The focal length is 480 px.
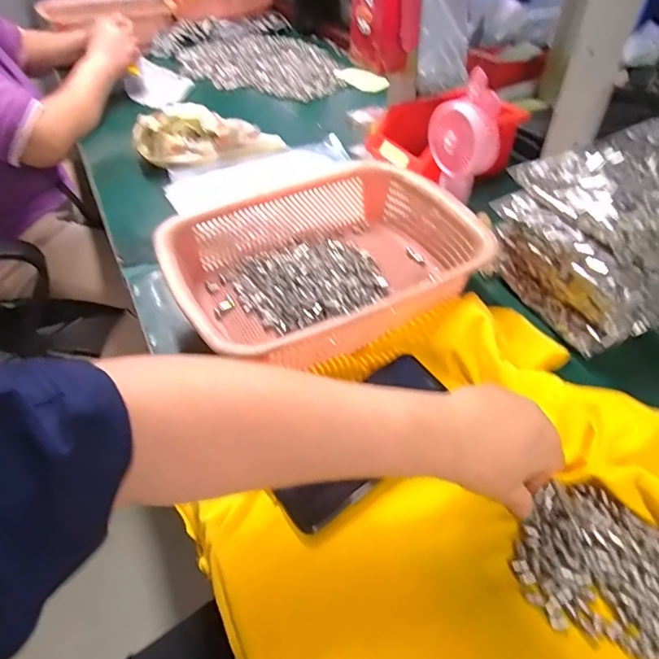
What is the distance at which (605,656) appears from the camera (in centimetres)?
29.2

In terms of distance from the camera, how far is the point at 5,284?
3.067ft

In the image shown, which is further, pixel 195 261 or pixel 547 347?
pixel 195 261

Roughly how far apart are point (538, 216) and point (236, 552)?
0.389 meters

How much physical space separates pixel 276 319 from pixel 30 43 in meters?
1.005

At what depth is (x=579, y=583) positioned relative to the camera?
315 millimetres

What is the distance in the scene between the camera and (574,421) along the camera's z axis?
0.380 meters

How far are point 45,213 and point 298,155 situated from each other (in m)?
0.598

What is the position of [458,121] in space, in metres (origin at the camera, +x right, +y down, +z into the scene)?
(0.136, -0.219, 0.508)

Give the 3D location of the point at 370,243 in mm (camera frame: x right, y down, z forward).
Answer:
(48, -100, 562)

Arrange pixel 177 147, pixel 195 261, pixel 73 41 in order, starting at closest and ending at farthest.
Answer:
pixel 195 261 → pixel 177 147 → pixel 73 41

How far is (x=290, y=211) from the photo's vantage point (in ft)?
1.804

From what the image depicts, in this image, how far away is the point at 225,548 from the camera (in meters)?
0.338

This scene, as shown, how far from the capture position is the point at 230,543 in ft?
1.117

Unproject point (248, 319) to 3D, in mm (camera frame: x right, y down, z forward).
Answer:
(-80, -10, 478)

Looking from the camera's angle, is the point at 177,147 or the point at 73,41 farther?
the point at 73,41

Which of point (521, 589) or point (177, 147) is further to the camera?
point (177, 147)

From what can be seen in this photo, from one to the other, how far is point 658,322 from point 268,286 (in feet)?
1.274

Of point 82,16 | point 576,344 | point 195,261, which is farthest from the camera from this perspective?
point 82,16

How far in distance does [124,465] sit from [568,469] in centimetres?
30.6

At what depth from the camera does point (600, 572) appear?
32.2 cm

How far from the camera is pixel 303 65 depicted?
1.017 meters

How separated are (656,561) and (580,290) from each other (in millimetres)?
221
